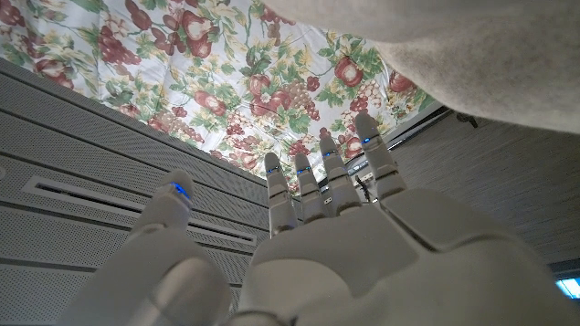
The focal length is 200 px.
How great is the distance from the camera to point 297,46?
20.96 inches

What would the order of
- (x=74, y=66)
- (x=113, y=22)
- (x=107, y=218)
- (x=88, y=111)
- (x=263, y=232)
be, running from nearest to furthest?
(x=113, y=22) → (x=74, y=66) → (x=107, y=218) → (x=88, y=111) → (x=263, y=232)

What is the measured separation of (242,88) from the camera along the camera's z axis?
603 millimetres

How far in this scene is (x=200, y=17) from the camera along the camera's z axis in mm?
475

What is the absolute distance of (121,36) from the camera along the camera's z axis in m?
0.496

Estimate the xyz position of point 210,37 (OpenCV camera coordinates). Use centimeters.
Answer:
(-19.5, -28.1, 50.3)

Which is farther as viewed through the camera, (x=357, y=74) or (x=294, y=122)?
(x=294, y=122)

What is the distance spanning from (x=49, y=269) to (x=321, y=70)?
1332 mm

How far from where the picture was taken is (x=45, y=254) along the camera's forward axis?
0.852 metres

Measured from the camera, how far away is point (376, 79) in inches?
24.77

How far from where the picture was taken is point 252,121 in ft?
2.267

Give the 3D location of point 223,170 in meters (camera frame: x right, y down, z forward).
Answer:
(-0.558, 0.058, 1.683)

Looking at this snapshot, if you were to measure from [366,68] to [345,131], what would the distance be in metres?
0.206

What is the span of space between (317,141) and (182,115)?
476 millimetres

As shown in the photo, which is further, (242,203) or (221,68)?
(242,203)

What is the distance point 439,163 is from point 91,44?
2026 millimetres

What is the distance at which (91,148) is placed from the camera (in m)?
1.139
